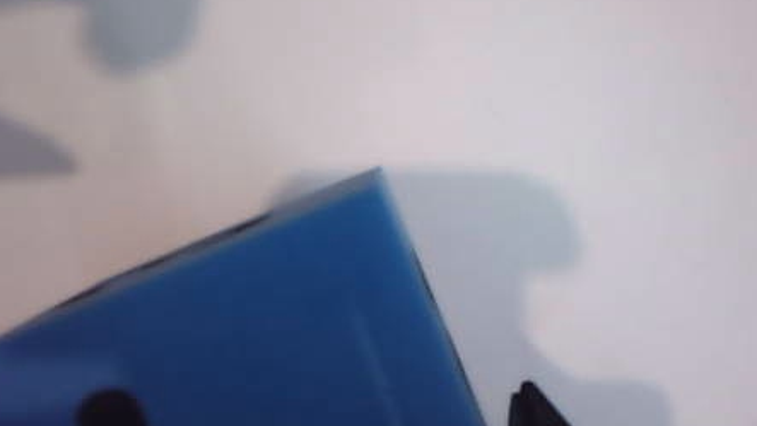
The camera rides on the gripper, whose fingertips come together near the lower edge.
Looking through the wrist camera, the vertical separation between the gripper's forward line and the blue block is 0.02 meters up.
